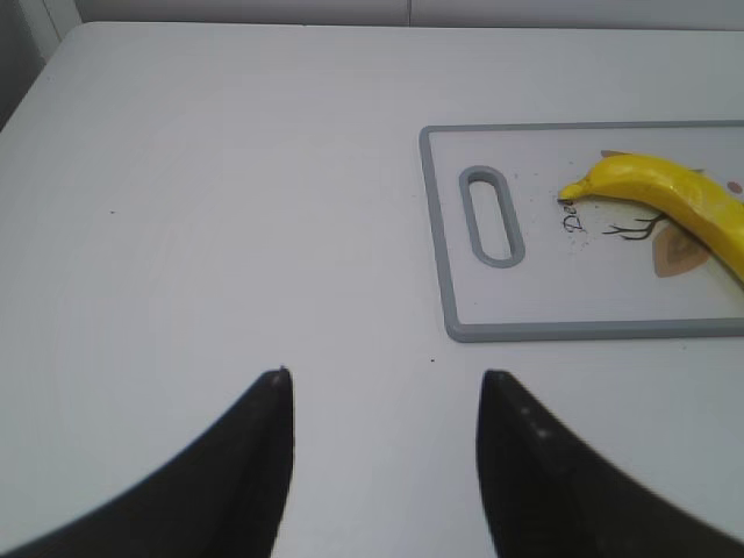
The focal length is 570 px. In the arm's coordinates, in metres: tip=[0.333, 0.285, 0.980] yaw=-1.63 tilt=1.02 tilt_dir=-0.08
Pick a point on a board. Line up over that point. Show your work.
Board: at (441, 233)
Going straight down, the gripper lands: below the image
Error right in the image ≈ 0.055 m
Error up in the image ≈ 0.247 m
Image right, in the arm's axes = (cos(yaw), sin(yaw)) = (cos(-1.63), sin(-1.63)) = (-0.059, -0.998)
Image up, in the arm's axes = (-sin(yaw), cos(yaw)) = (0.998, -0.059)
Move = error right × image right + error up × image up = 0.055 × (-0.059, -0.998) + 0.247 × (0.998, -0.059) = (0.243, -0.069) m
Goal = tip + move = (0.333, 0.285) + (0.243, -0.069) = (0.576, 0.216) m
Distance to move = √(0.243² + (-0.069)²) = 0.253 m
Lined up already (within 0.02 m)? 0.253 ≥ 0.02, so no
